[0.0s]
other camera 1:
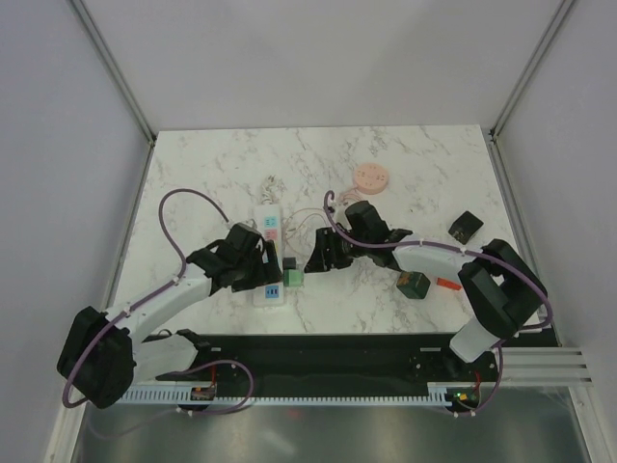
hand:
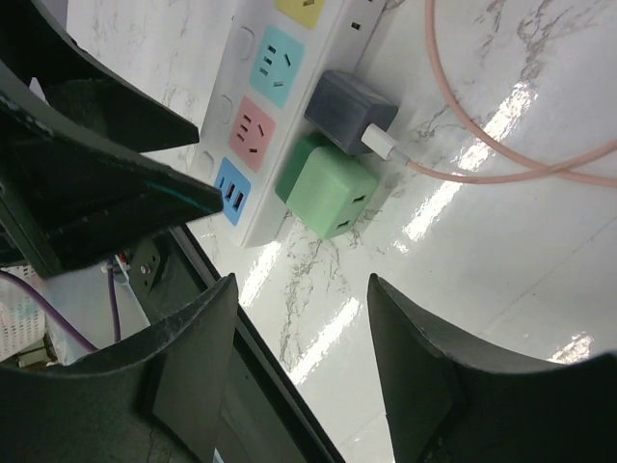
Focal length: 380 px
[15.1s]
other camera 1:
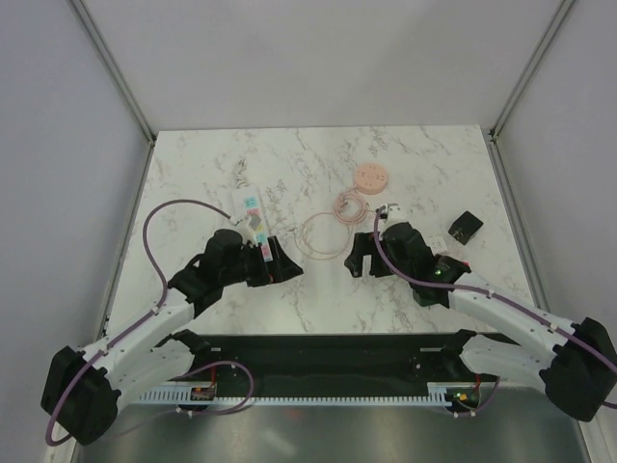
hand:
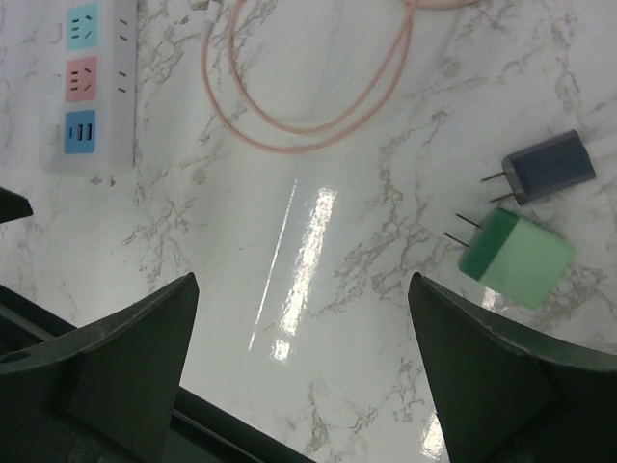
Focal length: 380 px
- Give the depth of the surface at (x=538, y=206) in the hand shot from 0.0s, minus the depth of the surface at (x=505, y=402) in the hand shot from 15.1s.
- 7.5 centimetres
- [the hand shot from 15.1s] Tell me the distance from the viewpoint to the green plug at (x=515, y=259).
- 19.7 centimetres
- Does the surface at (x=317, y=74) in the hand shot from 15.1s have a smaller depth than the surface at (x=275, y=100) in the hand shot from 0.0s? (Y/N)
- N
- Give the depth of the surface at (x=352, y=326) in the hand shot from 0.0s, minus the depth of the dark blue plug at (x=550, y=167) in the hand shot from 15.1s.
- 4.3 centimetres
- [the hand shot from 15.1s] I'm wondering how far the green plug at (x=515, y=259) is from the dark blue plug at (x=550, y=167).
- 4.9 centimetres
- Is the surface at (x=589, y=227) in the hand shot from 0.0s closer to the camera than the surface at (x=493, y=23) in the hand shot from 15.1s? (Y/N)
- Y
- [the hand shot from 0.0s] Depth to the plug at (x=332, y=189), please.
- 19.2 centimetres
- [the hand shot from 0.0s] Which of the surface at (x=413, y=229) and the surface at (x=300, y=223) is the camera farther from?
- The surface at (x=300, y=223)
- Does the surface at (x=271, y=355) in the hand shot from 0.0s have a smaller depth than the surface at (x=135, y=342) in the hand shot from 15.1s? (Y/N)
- N
